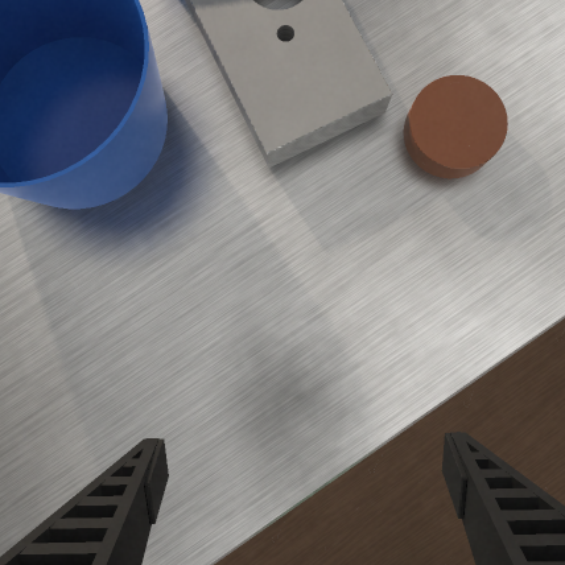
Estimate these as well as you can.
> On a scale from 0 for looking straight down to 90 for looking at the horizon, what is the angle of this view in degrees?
6
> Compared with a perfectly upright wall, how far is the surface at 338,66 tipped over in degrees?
90
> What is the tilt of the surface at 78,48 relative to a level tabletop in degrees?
0
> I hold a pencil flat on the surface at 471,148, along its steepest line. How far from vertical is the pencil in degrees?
90
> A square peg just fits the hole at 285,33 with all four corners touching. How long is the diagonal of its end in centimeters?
1.1
